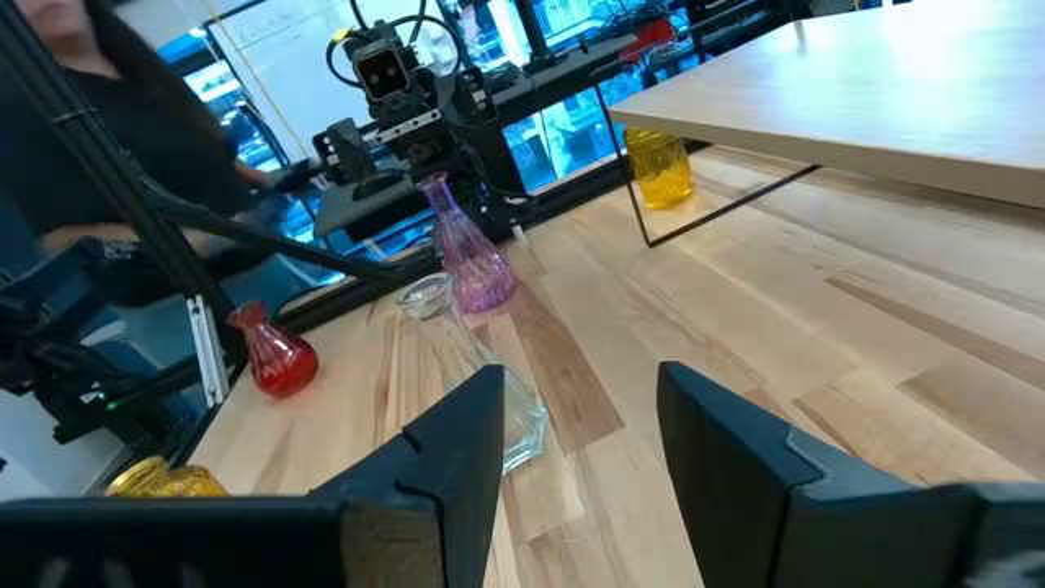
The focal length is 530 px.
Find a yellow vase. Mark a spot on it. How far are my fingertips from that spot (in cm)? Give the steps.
Where the fingertips would meet: pixel (584, 384), depth ≈ 10.9 cm
Yellow vase: pixel (658, 157), depth ≈ 59.2 cm
Ahead = object depth − fingertip depth = 59.2 − 10.9 = 48.3 cm
Right of the fingertips ≈ 13.1 cm
Down from the fingertips ≈ -17.2 cm
Distance = √(ahead² + right² + down²) = √(48.3² + 13.1² + (-17.2)²) = 52.9 cm
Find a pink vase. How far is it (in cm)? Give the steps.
Position in the image: (474, 260)
Edges: (429, 176), (494, 306)
Size in pixels = √((494 − 429)² + (306 − 176)²) = 145 px
True size ≈ 15.3 cm
Distance from the camera = focal length × true size ÷ size in pixels = 530 × 15.3 ÷ 145 = 55.9 cm
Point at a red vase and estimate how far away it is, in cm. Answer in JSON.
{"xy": [284, 360], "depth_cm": 57.5}
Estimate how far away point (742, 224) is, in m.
0.507
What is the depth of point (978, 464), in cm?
22.9
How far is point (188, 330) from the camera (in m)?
0.804
